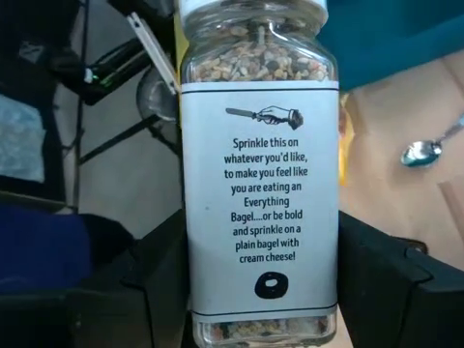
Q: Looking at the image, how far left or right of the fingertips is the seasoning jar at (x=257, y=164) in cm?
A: left: 0.4 centimeters
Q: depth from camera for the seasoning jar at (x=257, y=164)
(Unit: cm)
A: 8.4 centimeters
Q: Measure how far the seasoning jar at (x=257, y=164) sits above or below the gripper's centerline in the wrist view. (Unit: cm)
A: up: 2.8 centimeters
